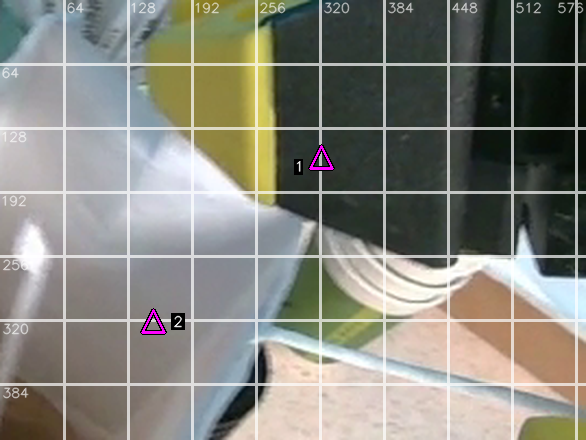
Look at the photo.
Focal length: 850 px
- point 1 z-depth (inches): 6.1
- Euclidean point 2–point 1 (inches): 7.5
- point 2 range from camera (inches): 13.0
